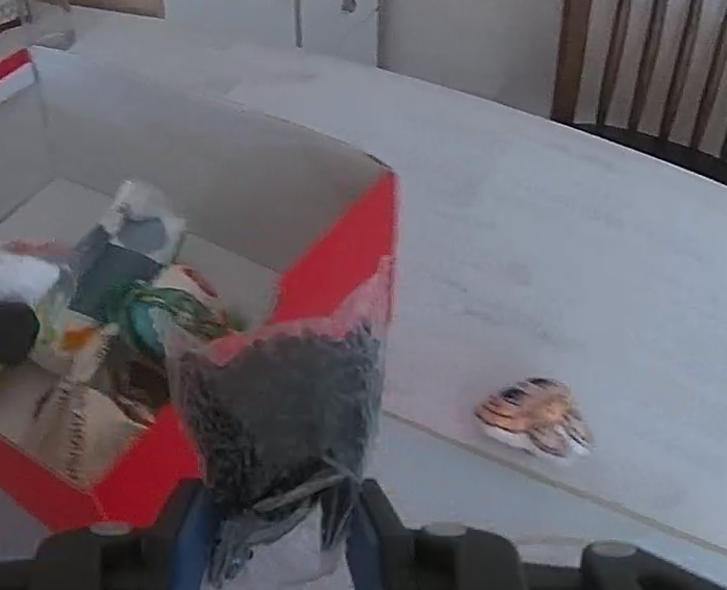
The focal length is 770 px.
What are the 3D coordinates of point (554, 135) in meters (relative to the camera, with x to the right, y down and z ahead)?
(0.150, -0.124, 0.586)

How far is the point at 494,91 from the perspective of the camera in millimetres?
1339

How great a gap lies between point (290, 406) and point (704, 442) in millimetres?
338

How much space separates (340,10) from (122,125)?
0.771 meters

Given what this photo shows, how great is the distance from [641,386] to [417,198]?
0.655ft

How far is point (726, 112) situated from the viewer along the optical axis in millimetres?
1102

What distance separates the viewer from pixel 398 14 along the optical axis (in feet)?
4.322

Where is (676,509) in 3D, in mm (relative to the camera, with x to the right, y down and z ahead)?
(164, 109, 368)

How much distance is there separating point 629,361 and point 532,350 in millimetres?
59

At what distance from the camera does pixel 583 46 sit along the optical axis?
1.103 meters

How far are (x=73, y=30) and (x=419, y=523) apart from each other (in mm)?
576

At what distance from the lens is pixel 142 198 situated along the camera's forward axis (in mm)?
415

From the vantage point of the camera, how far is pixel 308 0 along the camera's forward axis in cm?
104.5

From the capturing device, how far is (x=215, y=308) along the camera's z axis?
377 mm

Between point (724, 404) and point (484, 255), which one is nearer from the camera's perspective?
point (724, 404)

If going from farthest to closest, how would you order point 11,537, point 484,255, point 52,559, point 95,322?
1. point 484,255
2. point 95,322
3. point 11,537
4. point 52,559

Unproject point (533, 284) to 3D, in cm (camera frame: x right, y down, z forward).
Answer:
(10.6, -0.7, 47.5)

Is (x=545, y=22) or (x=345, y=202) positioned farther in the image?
(x=545, y=22)

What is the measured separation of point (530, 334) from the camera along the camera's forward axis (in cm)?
44.7

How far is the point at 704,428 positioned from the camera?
1.323ft

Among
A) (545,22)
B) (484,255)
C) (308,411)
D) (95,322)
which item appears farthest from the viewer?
(545,22)

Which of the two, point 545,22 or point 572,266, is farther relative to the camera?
point 545,22

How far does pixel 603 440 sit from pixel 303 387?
0.997 ft
